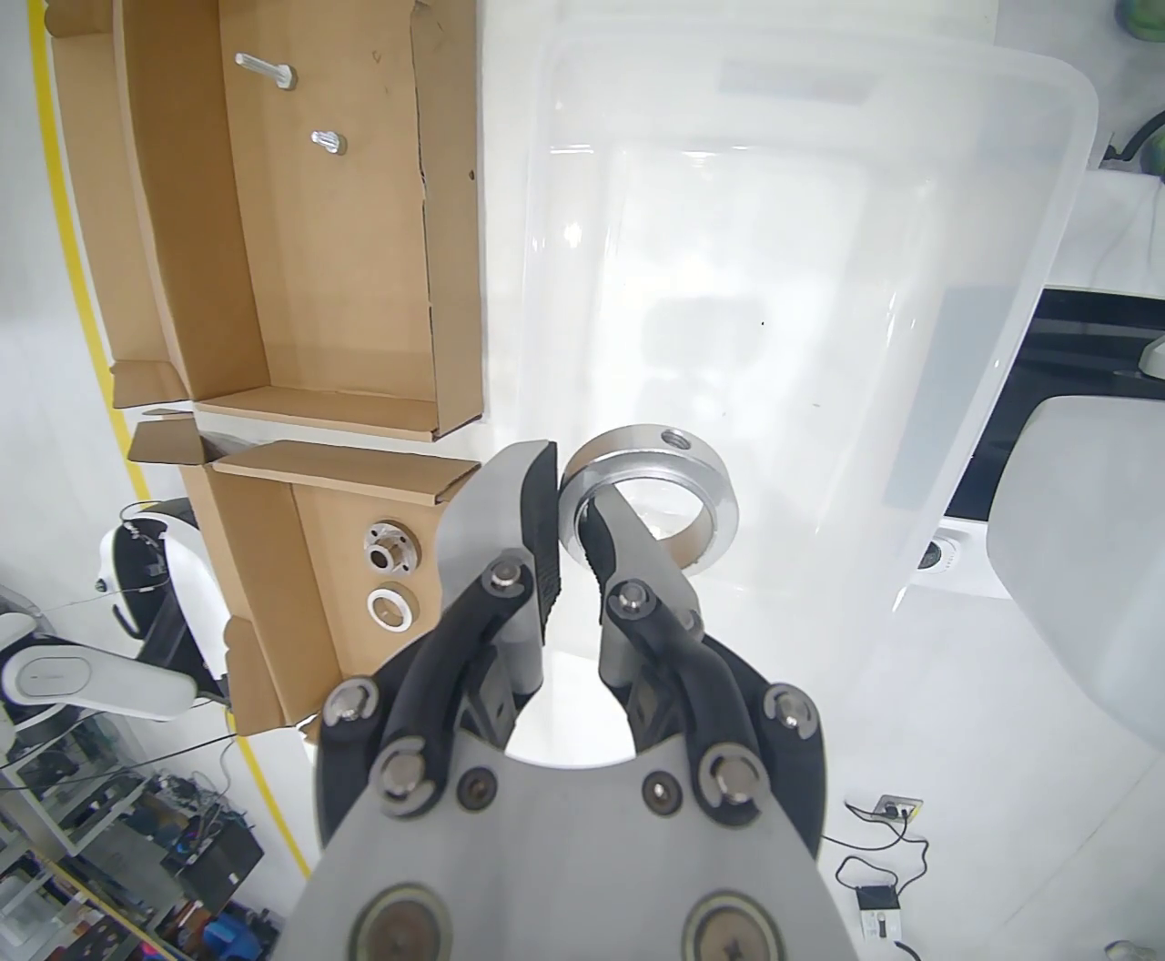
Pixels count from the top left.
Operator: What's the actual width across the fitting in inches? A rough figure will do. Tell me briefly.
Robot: Just about 2 inches.
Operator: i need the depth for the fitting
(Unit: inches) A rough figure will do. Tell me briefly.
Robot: 15 inches.
